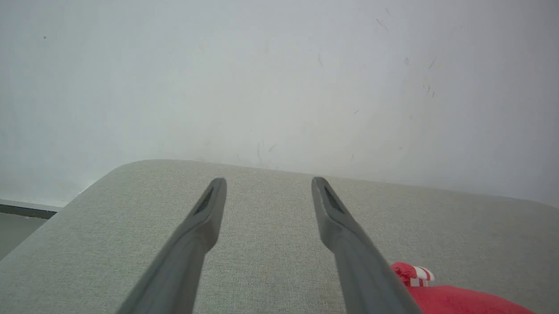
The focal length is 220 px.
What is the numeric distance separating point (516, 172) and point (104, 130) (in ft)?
3.977

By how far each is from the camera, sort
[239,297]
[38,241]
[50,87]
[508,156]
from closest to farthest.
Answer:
[239,297] < [38,241] < [50,87] < [508,156]

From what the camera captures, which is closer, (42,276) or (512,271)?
(42,276)

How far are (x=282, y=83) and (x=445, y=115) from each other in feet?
1.419

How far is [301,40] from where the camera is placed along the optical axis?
48.0cm

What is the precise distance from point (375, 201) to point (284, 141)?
0.285 m

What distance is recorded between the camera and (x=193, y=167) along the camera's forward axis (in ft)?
1.494

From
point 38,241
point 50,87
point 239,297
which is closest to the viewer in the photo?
point 239,297

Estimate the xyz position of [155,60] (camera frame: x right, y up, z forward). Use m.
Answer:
(-0.291, 0.227, 0.499)

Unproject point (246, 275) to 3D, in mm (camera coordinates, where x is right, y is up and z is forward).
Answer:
(-35, -127, 237)

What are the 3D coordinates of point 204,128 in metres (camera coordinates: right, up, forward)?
(-0.199, 0.077, 0.579)

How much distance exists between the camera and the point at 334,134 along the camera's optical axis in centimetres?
58.5

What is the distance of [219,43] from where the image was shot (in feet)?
1.582

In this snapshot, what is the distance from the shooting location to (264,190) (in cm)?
38.9

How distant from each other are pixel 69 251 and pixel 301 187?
1.102 ft

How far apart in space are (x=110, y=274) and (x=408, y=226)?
391 millimetres

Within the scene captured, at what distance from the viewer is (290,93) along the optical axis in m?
0.534

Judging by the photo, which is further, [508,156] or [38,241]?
[508,156]

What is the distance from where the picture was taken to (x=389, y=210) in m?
0.369

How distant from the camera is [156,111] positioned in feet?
1.831

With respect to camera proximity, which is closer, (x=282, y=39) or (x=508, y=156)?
(x=282, y=39)

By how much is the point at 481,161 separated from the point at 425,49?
39.1 cm

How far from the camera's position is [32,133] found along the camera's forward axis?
58.5 cm
